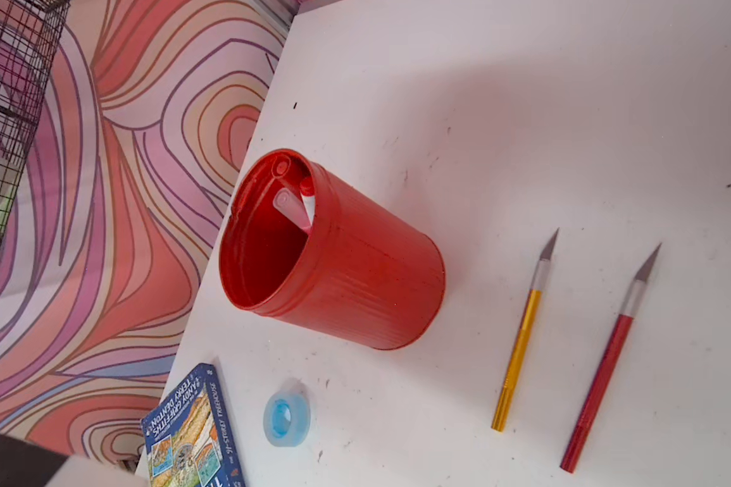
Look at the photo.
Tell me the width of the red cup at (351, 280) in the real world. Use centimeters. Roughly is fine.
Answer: 9cm
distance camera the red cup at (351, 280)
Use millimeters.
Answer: 279mm
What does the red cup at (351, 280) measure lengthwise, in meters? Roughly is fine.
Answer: 0.18m
